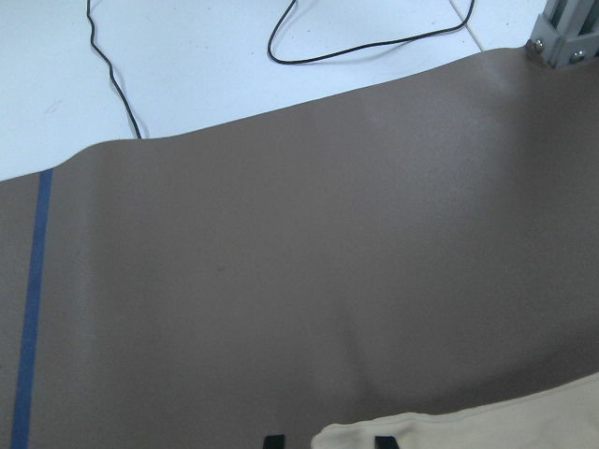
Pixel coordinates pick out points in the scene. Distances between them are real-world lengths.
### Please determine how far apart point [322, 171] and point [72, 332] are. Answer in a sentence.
Point [72, 332] lies at a distance from point [322, 171] of about 182 mm.

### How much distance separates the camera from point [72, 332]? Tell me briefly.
The camera sees point [72, 332] at a depth of 257 mm.

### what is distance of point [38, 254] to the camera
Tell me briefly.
The image puts point [38, 254] at a depth of 288 mm.

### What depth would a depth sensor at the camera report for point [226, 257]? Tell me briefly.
The distance from the camera to point [226, 257] is 268 mm.

